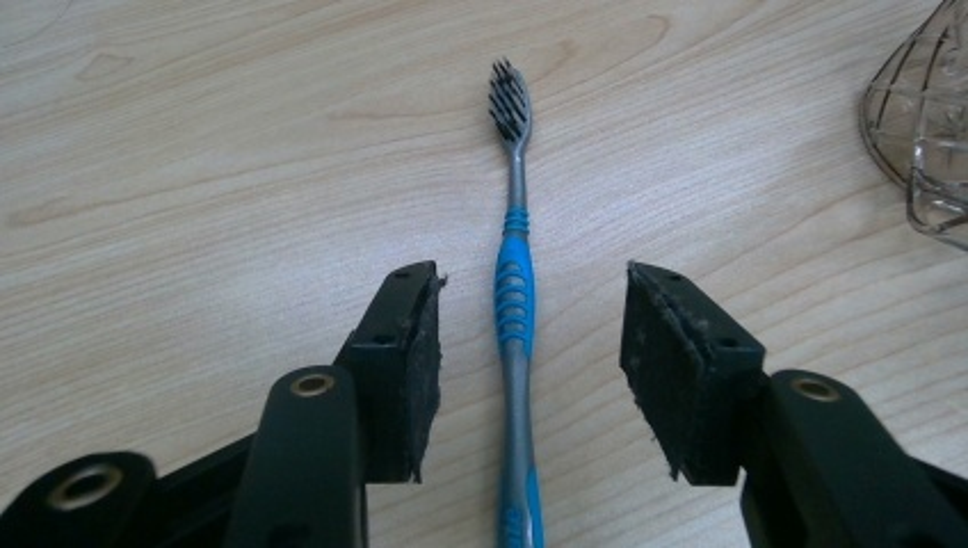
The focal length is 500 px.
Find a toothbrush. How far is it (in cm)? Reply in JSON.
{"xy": [519, 508], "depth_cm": 13.4}
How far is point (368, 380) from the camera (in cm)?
7.6
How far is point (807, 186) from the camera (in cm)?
17.6
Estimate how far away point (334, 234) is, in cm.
17.2
